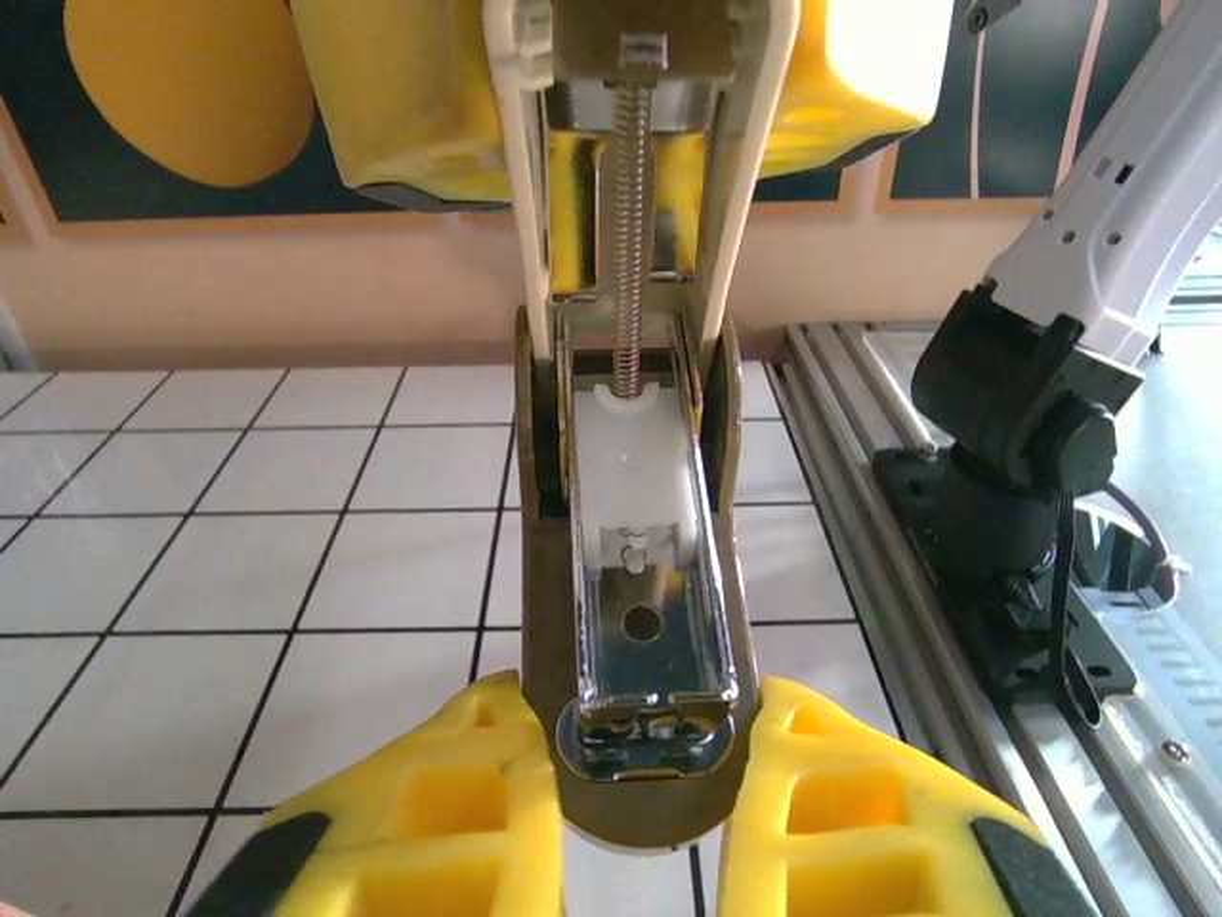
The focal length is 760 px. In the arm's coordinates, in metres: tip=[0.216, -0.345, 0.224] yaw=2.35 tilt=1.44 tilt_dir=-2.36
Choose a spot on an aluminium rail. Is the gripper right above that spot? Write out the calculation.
Aluminium rail: at (877, 560)
Spot straight below the gripper: (618, 737)
Gap right in the image ≈ 0.145 m
Gap up in the image ≈ 0.272 m
Image right, in the arm's axes = (cos(yaw), sin(yaw)) = (cos(2.35), sin(2.35)) = (-0.703, 0.711)
Image up, in the arm's axes = (-sin(yaw), cos(yaw)) = (-0.711, -0.703)
Move = gap right * image right + gap up * image up = 0.145 * (-0.703, 0.711) + 0.272 * (-0.711, -0.703) = (-0.295, -0.088) m
New position = tip + move = (0.216, -0.345) + (-0.295, -0.088) = (-0.079, -0.433) m
Distance to move = sqrt((-0.295)^2 + (-0.088)^2) = 0.308 m
Lined up (within 0.02 m)? 0.308 >= 0.02, so no
